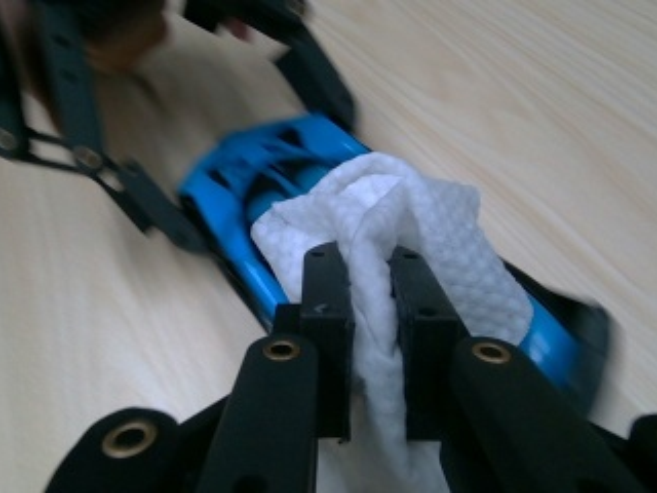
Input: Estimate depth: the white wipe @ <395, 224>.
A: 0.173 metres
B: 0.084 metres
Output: B: 0.084 metres
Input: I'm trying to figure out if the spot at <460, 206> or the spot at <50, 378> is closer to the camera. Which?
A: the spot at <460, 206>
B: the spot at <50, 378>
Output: A: the spot at <460, 206>
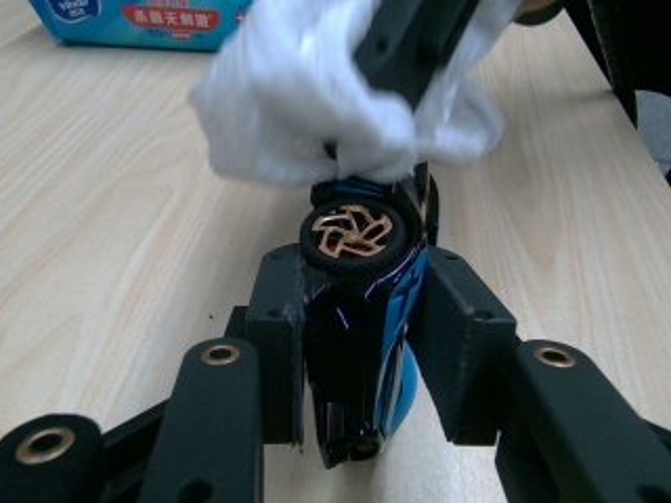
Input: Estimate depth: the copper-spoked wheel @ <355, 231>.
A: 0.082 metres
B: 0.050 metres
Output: A: 0.082 metres
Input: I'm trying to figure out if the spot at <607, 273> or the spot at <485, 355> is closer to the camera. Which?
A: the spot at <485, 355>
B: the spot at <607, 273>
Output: A: the spot at <485, 355>
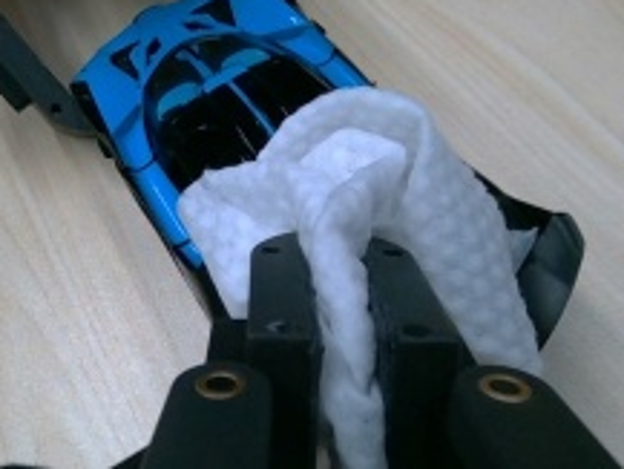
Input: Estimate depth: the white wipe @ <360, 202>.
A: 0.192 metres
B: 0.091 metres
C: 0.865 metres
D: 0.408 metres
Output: B: 0.091 metres
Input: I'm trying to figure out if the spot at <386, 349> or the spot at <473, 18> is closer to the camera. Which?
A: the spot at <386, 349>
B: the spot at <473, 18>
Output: A: the spot at <386, 349>
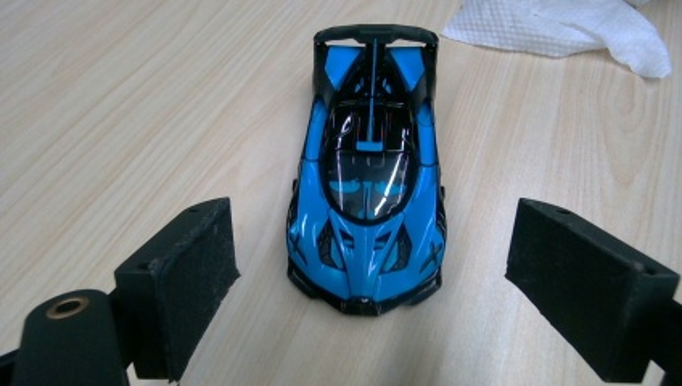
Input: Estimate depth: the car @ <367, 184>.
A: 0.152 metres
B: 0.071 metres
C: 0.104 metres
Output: A: 0.152 metres
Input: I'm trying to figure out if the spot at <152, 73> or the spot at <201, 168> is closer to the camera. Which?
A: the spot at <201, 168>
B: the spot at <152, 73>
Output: A: the spot at <201, 168>
